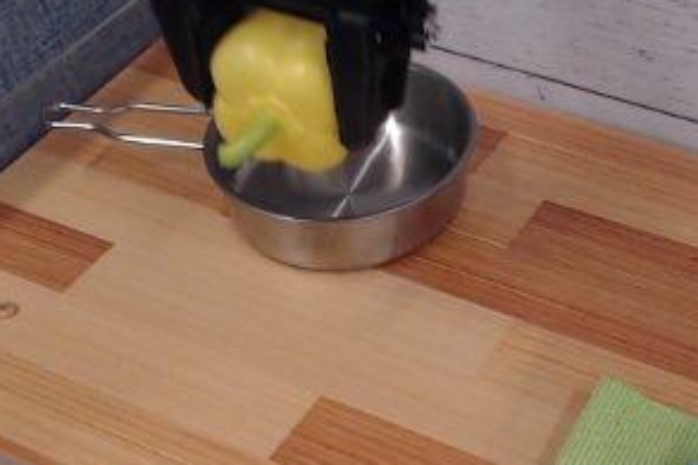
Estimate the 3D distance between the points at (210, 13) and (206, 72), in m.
0.02
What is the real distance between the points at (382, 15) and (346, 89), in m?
0.03
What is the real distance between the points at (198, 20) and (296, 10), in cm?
3.6
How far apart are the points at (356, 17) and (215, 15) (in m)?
0.07
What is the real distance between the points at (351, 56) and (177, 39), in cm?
6.3
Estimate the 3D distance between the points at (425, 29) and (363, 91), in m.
0.03
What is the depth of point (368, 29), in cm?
40.8
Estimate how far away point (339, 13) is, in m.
0.41
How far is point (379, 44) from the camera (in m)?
0.41
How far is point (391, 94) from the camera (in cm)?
45.2
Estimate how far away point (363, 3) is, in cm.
40.9
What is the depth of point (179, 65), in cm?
45.2
